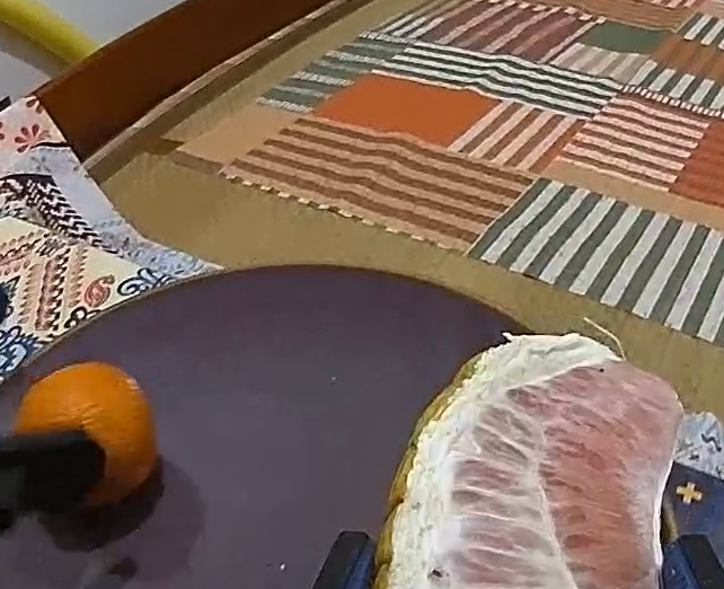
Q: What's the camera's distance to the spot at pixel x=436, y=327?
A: Estimated at 18.5cm.
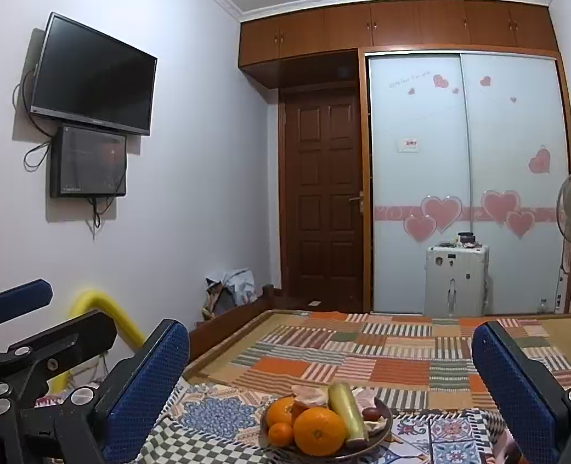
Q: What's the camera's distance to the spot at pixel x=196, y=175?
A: Estimated at 215.5cm.
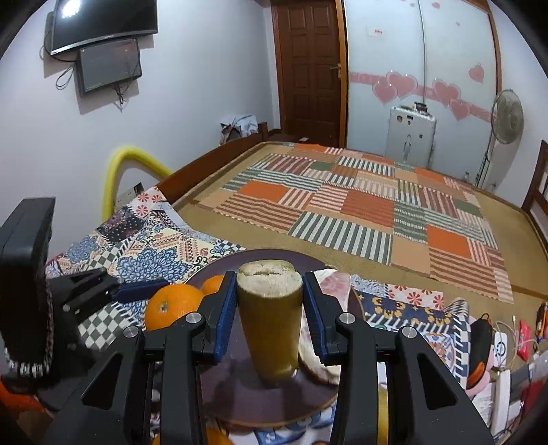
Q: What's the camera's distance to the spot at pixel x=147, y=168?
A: Estimated at 121.1cm.
